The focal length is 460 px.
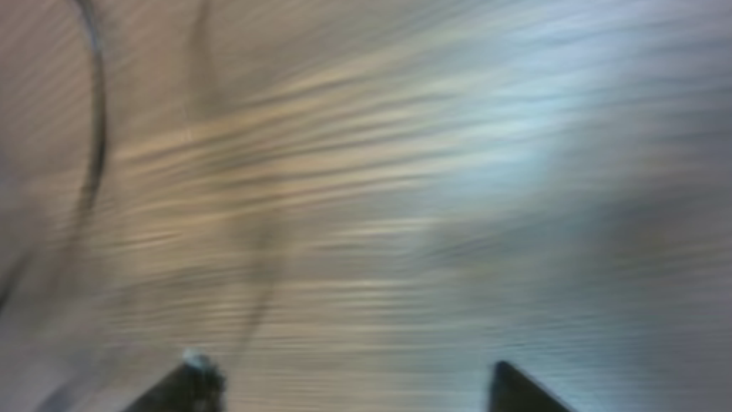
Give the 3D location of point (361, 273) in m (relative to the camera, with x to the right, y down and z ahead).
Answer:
(-0.002, 0.029, 0.198)

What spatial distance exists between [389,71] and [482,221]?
0.222 ft

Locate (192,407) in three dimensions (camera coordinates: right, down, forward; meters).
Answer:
(-0.028, 0.033, 0.074)

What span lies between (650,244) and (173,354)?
23.4 centimetres

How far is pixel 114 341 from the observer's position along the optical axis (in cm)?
27.0

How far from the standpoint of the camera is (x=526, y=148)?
0.540 ft

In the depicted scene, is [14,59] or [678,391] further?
[14,59]

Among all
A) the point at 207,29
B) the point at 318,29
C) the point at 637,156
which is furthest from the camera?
the point at 207,29

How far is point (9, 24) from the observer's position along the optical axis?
26.5cm

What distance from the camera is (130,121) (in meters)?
0.238

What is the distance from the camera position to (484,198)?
0.173m

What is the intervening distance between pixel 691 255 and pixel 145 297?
0.830 ft

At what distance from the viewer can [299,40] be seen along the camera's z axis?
0.193 m

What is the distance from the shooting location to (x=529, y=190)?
166 mm

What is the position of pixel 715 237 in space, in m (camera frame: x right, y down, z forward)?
(0.111, 0.010, 0.146)

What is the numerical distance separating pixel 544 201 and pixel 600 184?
0.019 m

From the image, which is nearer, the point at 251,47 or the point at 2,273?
the point at 251,47

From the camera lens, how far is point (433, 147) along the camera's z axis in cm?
17.8

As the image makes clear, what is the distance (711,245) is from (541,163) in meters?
0.058

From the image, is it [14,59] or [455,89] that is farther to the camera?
[14,59]

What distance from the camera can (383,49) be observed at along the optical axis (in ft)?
0.589

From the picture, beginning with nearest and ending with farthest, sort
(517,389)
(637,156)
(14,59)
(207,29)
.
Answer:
1. (517,389)
2. (637,156)
3. (207,29)
4. (14,59)

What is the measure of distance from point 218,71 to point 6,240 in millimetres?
208
